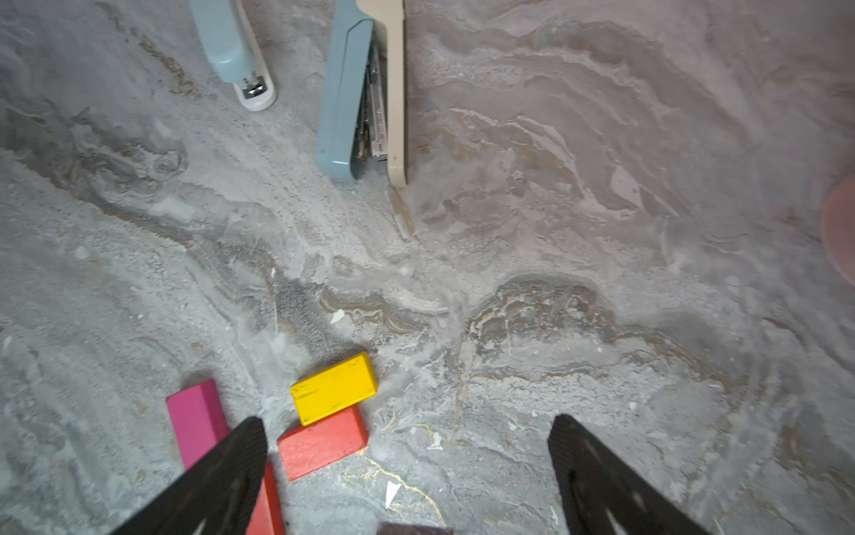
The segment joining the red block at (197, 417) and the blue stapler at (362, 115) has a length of 0.24 m.
